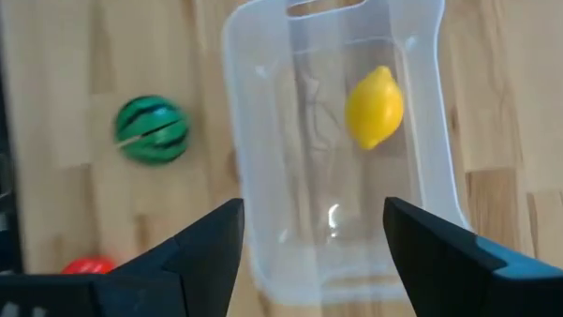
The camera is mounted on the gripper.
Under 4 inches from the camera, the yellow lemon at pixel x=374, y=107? no
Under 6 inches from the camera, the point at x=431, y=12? no
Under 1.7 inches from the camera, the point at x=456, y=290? no
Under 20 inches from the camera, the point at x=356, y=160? yes
